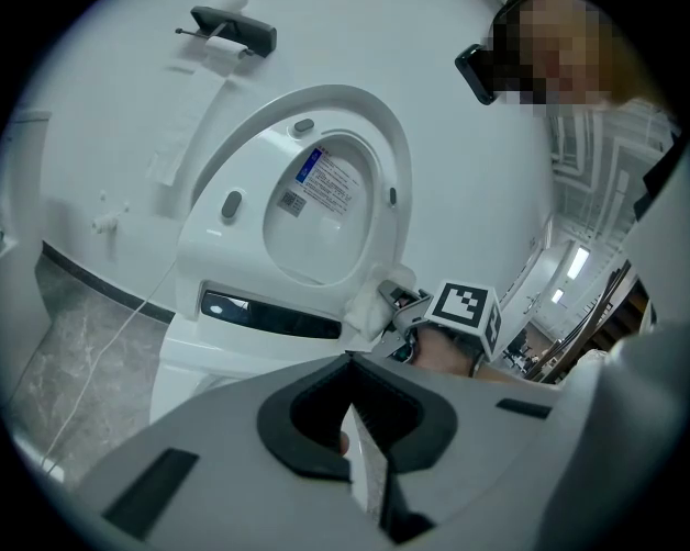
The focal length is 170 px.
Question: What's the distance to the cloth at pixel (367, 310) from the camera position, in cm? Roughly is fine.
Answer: The camera is 28 centimeters from the cloth at pixel (367, 310).

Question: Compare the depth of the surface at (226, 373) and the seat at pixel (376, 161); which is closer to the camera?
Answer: The surface at (226, 373), by the look of it.

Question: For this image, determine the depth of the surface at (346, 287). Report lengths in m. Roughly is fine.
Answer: Depth: 0.34 meters.

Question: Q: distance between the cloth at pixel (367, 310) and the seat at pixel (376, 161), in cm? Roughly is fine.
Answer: About 31 centimeters apart.

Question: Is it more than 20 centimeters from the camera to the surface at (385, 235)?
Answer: Yes.

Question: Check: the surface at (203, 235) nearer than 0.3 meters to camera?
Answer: Yes.

